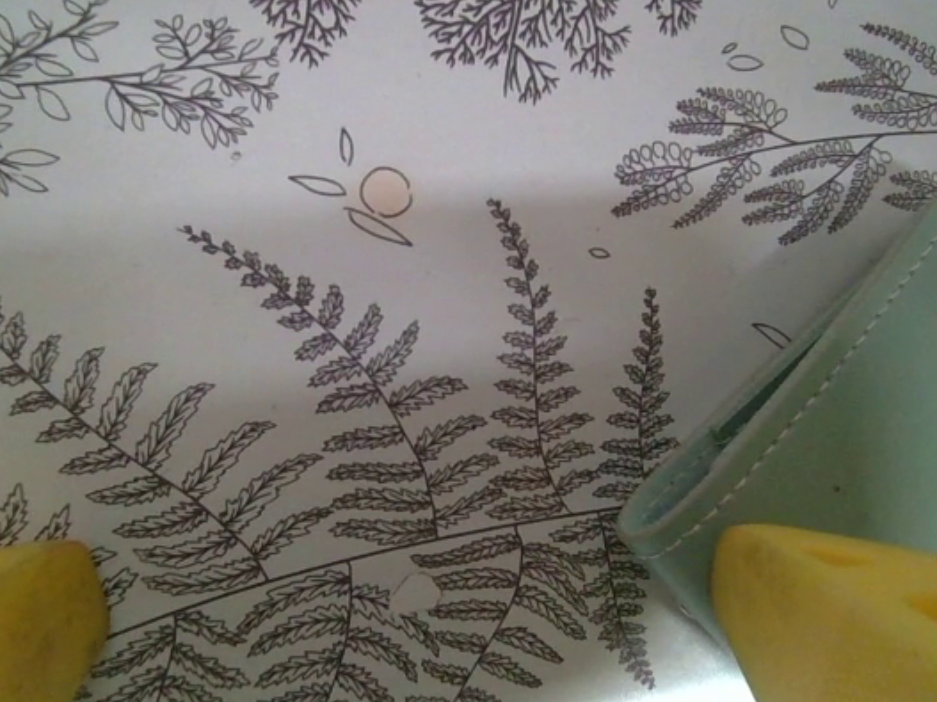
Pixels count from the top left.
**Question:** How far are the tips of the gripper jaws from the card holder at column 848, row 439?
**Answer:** 6.1 cm.

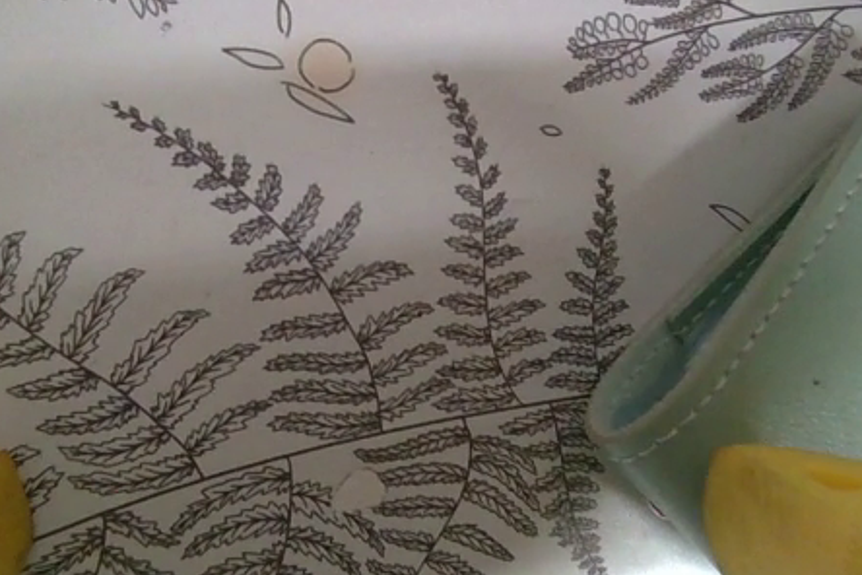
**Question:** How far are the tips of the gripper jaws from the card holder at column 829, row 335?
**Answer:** 5.9 cm.

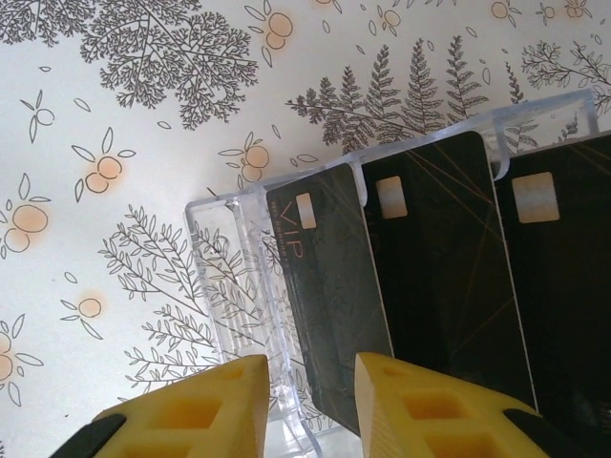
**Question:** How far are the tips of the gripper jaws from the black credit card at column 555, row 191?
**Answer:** 7.0 cm.

